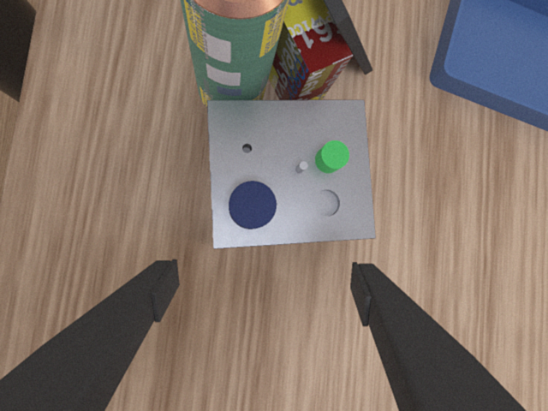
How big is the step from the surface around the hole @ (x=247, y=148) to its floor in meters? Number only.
0.01
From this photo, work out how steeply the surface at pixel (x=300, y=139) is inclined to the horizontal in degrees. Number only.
0
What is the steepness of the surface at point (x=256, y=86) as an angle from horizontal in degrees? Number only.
90
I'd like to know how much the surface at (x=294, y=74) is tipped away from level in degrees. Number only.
90
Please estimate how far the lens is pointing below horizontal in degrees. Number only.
81
